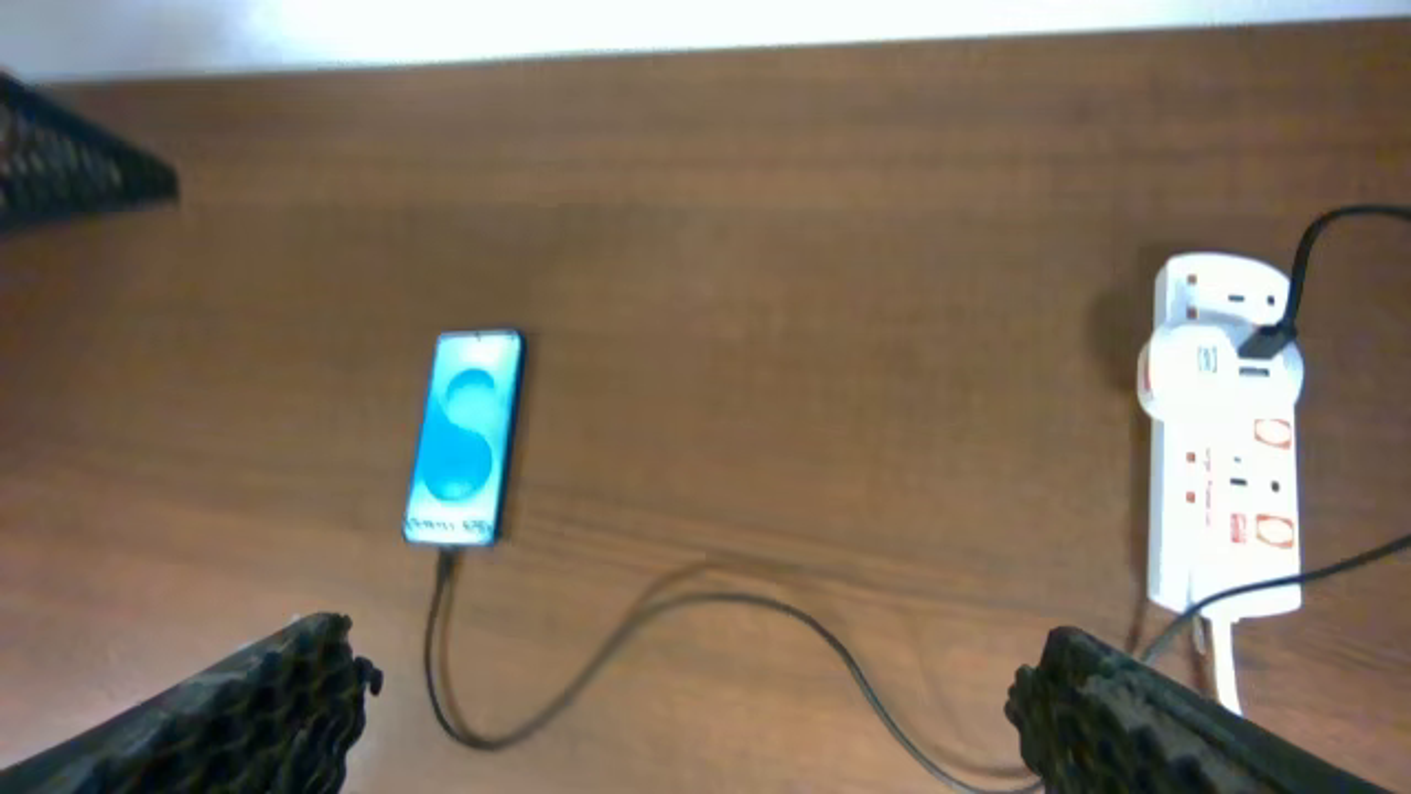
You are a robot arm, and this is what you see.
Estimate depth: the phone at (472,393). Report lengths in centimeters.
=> 53.1 cm.
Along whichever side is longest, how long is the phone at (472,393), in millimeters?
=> 158 mm.
